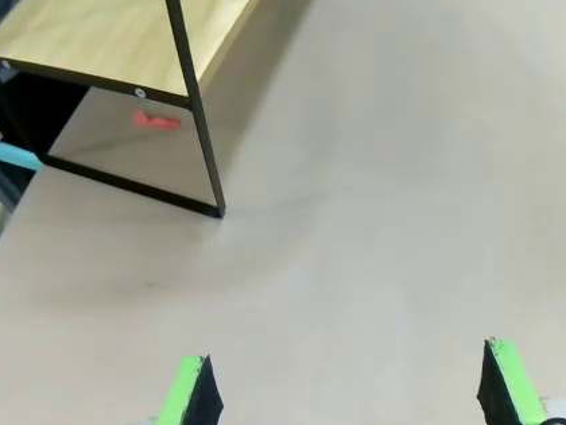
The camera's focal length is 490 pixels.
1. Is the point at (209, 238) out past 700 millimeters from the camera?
no
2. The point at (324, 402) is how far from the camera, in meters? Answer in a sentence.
The point at (324, 402) has a depth from the camera of 0.358 meters.
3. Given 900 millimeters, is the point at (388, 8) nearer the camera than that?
yes
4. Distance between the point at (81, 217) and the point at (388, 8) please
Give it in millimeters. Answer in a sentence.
The estimated distance from the point at (388, 8) to the point at (81, 217) is 428 millimeters.
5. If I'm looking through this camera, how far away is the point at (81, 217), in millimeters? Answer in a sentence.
In this image, the depth of the point at (81, 217) is roughly 434 millimeters.
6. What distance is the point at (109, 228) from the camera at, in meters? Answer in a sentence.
From where the picture was taken, the point at (109, 228) is about 0.429 meters away.
